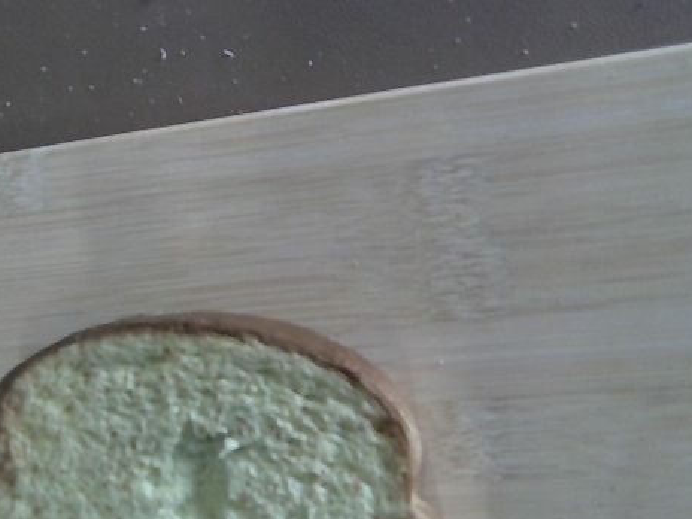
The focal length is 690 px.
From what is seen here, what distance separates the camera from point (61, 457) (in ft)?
0.53

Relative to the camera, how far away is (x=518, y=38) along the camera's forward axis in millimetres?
171

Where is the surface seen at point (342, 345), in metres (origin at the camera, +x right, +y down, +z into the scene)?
(-0.001, 0.020, 0.161)

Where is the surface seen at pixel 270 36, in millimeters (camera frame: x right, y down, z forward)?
(-20, -59, 180)

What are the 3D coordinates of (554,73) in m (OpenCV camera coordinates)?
(0.046, -0.041, 0.155)

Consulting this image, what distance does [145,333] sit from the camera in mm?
155

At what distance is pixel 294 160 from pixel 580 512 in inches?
4.13

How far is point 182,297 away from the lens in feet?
0.57

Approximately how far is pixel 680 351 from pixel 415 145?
2.91 inches

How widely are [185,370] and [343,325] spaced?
39mm

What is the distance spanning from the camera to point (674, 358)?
0.16 m

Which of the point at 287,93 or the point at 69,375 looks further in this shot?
the point at 287,93

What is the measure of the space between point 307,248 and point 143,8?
0.08 meters

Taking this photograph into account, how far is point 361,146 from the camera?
16.3 centimetres

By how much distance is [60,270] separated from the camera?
178mm

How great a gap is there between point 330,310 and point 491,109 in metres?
0.06

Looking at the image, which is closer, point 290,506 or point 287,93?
point 290,506

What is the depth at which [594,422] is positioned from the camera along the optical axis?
161mm

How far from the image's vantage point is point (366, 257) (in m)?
0.17

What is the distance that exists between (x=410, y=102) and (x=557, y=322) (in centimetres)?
6.0
